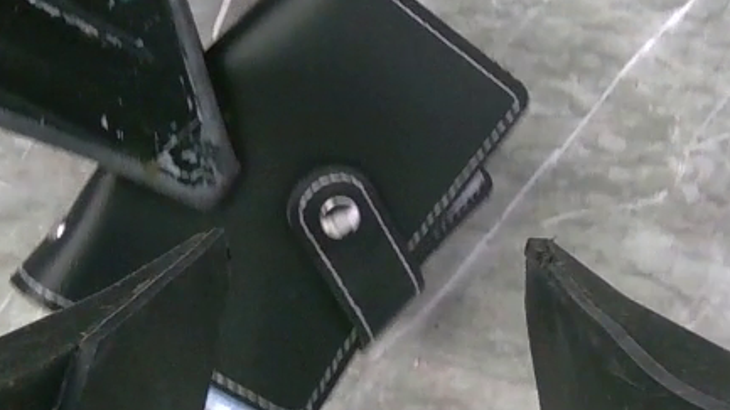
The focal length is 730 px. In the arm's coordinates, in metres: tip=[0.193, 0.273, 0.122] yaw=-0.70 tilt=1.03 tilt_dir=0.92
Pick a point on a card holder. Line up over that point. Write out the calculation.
Card holder: pixel (373, 110)
Spot straight below the gripper: (383, 257)
Offset right in the image ~ -0.002 m
Offset up in the image ~ 0.034 m
Image right, in the arm's axes = (cos(yaw), sin(yaw)) = (cos(-0.70), sin(-0.70)) = (0.765, -0.644)
Image up, in the arm's axes = (-sin(yaw), cos(yaw)) = (0.644, 0.765)
Move = offset right * image right + offset up * image up = -0.002 * (0.765, -0.644) + 0.034 * (0.644, 0.765) = (0.020, 0.027) m
New position = tip + move = (0.193, 0.273) + (0.020, 0.027) = (0.213, 0.300) m
Distance to move = sqrt(0.020**2 + 0.027**2) = 0.034 m
Lined up before moving (within 0.02 m)? 0.034 >= 0.02, so no
